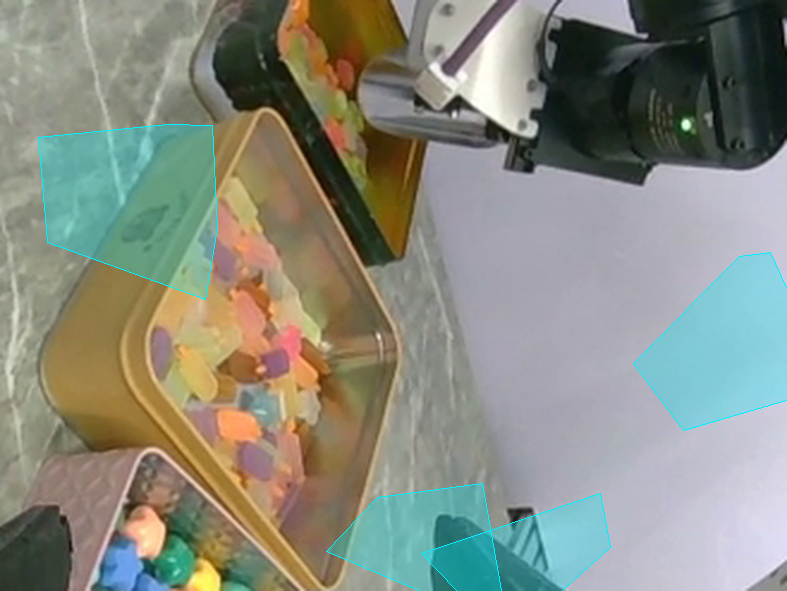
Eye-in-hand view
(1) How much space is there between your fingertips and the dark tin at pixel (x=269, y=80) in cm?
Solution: 39.2
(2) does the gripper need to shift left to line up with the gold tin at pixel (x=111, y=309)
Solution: yes
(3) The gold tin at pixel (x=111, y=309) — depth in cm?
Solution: 38.5
